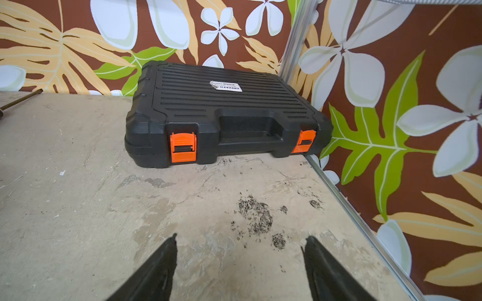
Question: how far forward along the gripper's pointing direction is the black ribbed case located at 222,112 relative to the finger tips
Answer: 21.8 centimeters

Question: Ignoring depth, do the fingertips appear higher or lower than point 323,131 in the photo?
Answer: lower

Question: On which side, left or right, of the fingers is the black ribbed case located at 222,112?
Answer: left

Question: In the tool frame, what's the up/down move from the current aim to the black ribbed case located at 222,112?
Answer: 1.4 centimeters up

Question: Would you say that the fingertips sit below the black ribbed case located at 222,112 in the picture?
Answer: yes

